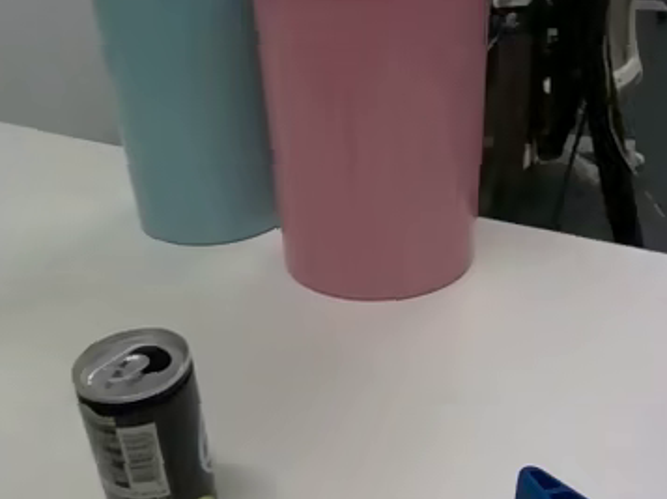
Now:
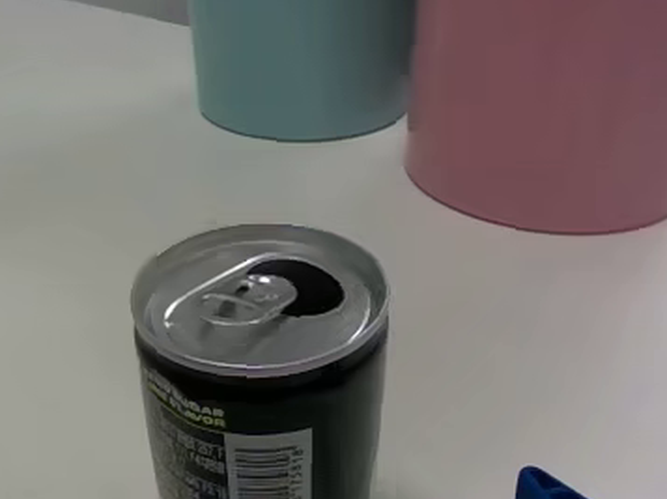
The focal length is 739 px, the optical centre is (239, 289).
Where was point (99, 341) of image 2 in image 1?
[71, 398]
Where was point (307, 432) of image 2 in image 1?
[153, 425]
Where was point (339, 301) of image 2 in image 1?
[169, 363]
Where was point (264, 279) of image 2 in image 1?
[134, 356]
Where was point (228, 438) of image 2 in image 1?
[118, 430]
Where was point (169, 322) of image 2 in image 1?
[90, 381]
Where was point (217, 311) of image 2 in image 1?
[113, 374]
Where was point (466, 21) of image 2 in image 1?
[295, 170]
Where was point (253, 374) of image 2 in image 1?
[124, 400]
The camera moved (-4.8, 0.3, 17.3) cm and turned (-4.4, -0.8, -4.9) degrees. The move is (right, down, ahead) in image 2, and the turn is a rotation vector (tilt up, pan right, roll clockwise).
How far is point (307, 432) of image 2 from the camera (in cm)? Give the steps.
Match in image 1: (153, 425)
Lens distortion: small
With the camera's turn undone = (153, 425) rotated by (4.4, 0.8, 4.9) degrees = (156, 360)
Parallax in x = 156 - 307 = -151 px
Pixels from centre = 156 - 239 = -83 px
Depth = (focal length * move right - pixels from centre * move ahead) / parallax = (739 * (-4.8) - (-83) * 17.3) / (-151) = (-3547.2 - (-1435.9)) / (-151) = -2111.3 / (-151) = 14.0 cm
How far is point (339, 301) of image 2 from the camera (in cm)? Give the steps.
Match in image 1: (169, 363)
Lens distortion: small
With the camera's turn undone = (169, 363) rotated by (4.4, 0.8, 4.9) degrees = (176, 300)
Parallax in x = 176 - 339 = -163 px
Pixels from centre = 176 - 239 = -63 px
Depth = (focal length * move right - pixels from centre * move ahead) / parallax = (739 * (-4.8) - (-63) * 17.3) / (-163) = (-3547.2 - (-1089.9)) / (-163) = -2457.3 / (-163) = 15.1 cm
